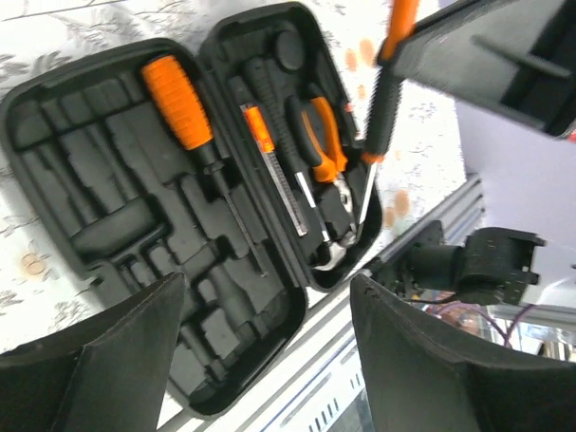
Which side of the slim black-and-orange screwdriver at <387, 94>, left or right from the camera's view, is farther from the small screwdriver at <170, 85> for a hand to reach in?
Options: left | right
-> right
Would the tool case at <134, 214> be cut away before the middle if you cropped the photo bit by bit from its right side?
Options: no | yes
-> no
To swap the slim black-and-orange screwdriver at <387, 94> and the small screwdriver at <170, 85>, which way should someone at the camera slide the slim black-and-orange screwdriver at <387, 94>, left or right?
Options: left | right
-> left
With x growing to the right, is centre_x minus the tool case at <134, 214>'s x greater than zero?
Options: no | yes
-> yes
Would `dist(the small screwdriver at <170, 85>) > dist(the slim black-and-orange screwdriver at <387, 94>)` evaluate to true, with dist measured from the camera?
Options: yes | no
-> yes
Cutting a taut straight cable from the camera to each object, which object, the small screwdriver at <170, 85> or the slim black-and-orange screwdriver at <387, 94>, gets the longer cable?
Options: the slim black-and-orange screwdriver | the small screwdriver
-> the small screwdriver
